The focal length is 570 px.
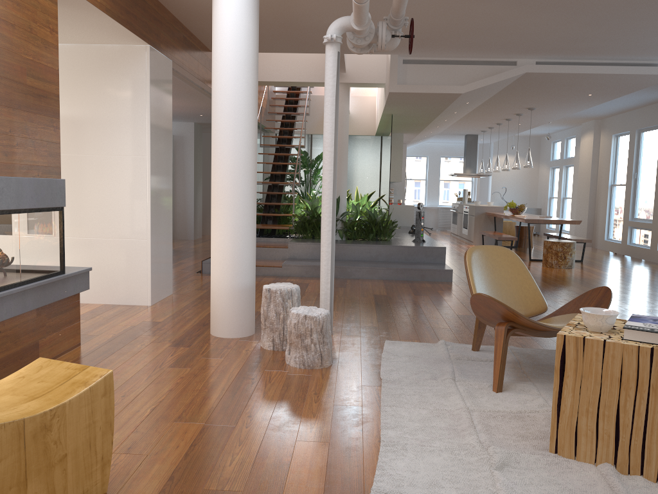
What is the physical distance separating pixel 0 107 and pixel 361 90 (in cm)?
1002

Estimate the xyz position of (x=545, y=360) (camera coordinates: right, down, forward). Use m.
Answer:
(1.41, 0.74, 3.72)

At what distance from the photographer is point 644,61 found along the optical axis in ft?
22.3

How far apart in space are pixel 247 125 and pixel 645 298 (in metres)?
4.74

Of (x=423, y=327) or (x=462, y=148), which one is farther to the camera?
(x=462, y=148)

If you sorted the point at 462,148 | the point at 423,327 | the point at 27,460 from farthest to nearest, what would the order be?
the point at 462,148
the point at 423,327
the point at 27,460

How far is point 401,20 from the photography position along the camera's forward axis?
14.4 ft

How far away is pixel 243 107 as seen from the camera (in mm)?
3950

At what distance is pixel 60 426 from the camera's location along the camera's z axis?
178cm

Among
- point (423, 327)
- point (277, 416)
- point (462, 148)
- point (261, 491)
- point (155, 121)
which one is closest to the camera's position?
point (261, 491)

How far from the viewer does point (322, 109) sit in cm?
1224

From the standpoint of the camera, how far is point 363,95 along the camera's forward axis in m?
12.2

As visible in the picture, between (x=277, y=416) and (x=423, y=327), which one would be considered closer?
(x=277, y=416)

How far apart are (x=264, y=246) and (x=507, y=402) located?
5074 mm

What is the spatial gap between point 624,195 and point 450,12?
24.8ft

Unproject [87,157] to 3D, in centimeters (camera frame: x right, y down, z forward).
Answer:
(-212, -79, 502)

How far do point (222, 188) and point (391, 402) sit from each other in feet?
6.36

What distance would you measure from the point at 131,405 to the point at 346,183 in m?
5.81

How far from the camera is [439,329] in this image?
14.8 feet

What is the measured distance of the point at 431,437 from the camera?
98.5 inches

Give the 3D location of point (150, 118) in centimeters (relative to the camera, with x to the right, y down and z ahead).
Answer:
(-156, -112, 495)

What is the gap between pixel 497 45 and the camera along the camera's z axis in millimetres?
6268

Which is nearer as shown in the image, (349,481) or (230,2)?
(349,481)
